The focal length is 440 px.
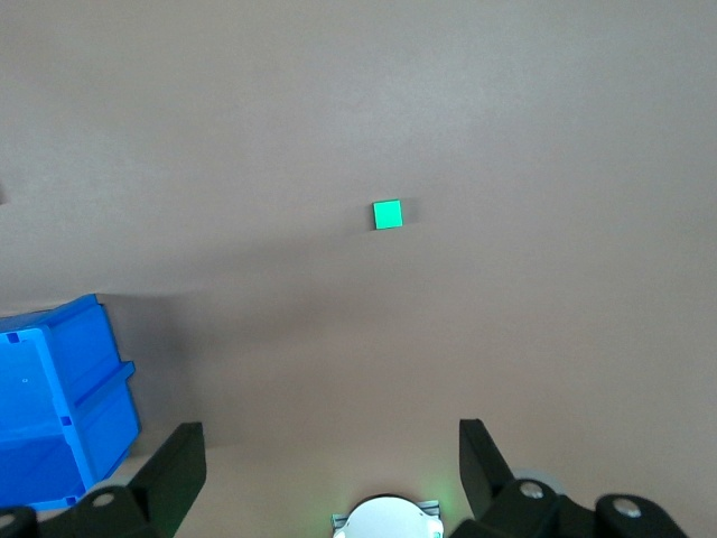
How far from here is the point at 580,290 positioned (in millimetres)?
633

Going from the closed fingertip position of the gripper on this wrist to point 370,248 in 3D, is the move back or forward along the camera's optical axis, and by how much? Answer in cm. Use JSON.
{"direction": "forward", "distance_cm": 46.2}

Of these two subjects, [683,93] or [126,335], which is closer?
[683,93]

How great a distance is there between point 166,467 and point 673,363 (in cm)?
76.0

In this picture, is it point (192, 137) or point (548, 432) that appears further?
point (548, 432)

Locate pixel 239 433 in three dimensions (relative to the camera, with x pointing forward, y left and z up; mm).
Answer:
(705, 199, -265)

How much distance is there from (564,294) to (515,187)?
0.175 meters

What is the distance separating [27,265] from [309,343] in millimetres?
439

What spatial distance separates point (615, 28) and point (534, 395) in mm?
522

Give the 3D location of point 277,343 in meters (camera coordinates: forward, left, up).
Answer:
(0.664, 0.129, -0.111)

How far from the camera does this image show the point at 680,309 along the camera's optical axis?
0.635 metres

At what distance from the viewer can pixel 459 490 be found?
722 millimetres

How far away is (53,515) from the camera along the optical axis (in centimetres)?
62.9

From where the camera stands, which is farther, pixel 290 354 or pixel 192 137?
pixel 290 354

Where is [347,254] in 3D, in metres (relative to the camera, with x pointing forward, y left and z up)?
(0.628, 0.019, 0.023)

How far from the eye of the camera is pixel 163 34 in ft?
1.843

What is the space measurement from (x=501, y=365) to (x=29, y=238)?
2.400 feet

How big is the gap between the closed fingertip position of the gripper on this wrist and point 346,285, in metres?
0.478

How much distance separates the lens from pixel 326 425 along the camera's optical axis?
27.45 inches

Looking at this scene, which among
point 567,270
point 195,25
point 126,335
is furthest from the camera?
point 126,335

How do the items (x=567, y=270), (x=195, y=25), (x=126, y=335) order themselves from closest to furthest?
(x=195, y=25)
(x=567, y=270)
(x=126, y=335)

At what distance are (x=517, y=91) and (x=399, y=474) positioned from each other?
2.006 feet

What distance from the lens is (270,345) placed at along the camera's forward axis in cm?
66.6

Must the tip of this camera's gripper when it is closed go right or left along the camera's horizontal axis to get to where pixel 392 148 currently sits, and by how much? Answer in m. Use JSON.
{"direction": "right", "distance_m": 0.054}

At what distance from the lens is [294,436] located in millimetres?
704

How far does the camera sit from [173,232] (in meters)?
0.626

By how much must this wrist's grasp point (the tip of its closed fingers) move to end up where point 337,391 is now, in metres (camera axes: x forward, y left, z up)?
(0.518, 0.026, -0.130)
